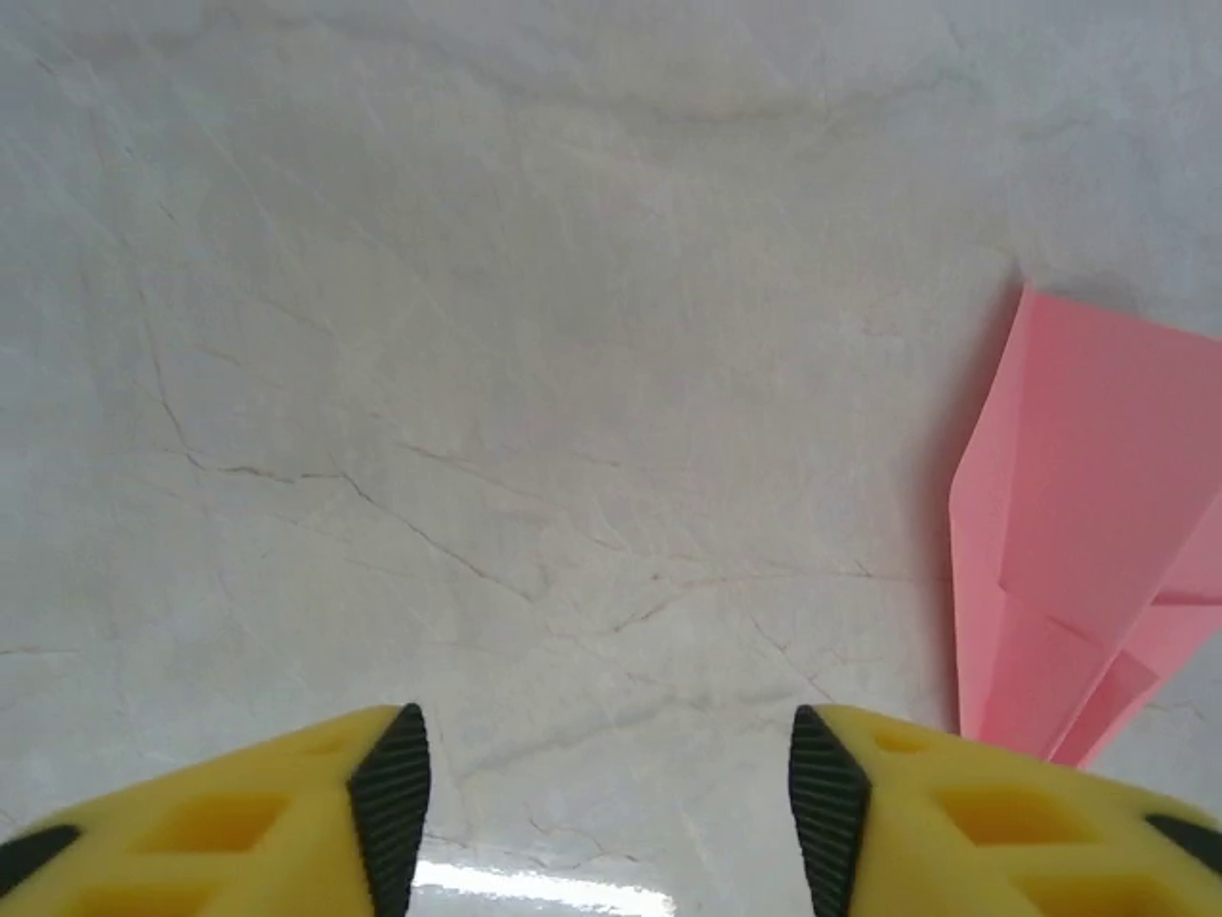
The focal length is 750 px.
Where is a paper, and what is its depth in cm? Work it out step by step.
Pixel: (1089, 478)
Edge pixels: (1086, 306), (1086, 761)
Size in the image = 761 - 306 = 455 px
True size ≈ 15.6 cm
Distance from the camera = focal length · true size / size in the image = 750 · 15.6 / 455 = 25.7 cm
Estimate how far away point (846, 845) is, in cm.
7.4
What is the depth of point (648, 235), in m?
0.223
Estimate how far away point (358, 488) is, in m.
0.193
